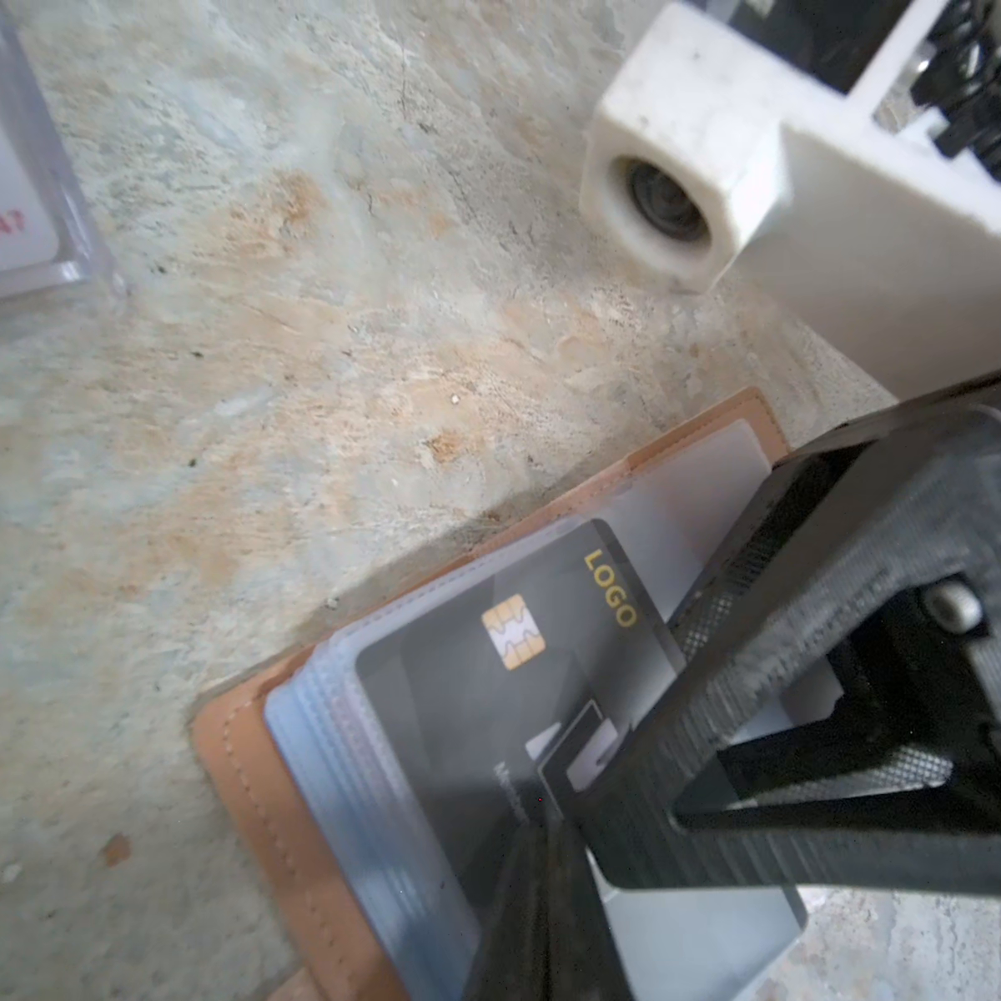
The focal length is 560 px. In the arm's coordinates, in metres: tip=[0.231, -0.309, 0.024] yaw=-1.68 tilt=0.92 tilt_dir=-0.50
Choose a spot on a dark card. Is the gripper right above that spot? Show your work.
Dark card: pixel (490, 686)
Going straight down, the gripper lands at: (518, 833)
Gap right in the image: about -0.011 m
Gap up in the image: about 0.024 m
Image right, in the arm's axes = (cos(yaw), sin(yaw)) = (cos(-1.68), sin(-1.68)) = (-0.109, -0.994)
Image up, in the arm's axes = (-sin(yaw), cos(yaw)) = (0.994, -0.109)
Move = gap right * image right + gap up * image up = -0.011 * (-0.109, -0.994) + 0.024 * (0.994, -0.109) = (0.025, 0.008) m
Goal = tip + move = (0.231, -0.309) + (0.025, 0.008) = (0.256, -0.301) m
Distance to move = sqrt(0.025^2 + 0.008^2) = 0.026 m
Lined up (within 0.02 m)? 0.026 >= 0.02, so no
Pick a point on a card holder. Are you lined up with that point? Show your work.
Card holder: pixel (253, 805)
Going straight down, the gripper lands at: (518, 833)
Gap right in the image: about -0.046 m
Gap up in the image: about 0.006 m
Image right, in the arm's axes = (cos(yaw), sin(yaw)) = (cos(-1.68), sin(-1.68)) = (-0.109, -0.994)
Image up, in the arm's axes = (-sin(yaw), cos(yaw)) = (0.994, -0.109)
Move = gap right * image right + gap up * image up = -0.046 * (-0.109, -0.994) + 0.006 * (0.994, -0.109) = (0.011, 0.045) m
Goal = tip + move = (0.231, -0.309) + (0.011, 0.045) = (0.242, -0.264) m
Distance to move = sqrt(0.011^2 + 0.045^2) = 0.046 m
Lined up (within 0.02 m)? 0.046 >= 0.02, so no
